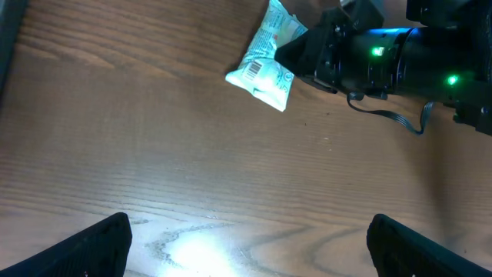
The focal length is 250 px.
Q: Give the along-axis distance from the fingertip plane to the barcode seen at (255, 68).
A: About 24.8 cm along the axis.
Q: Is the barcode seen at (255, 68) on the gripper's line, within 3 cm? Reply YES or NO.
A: YES
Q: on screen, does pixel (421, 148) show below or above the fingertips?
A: Pixel (421, 148) appears above the fingertips in the photo.
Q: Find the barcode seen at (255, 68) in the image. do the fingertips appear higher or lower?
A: In the image, the fingertips appear lower than the barcode seen at (255, 68).
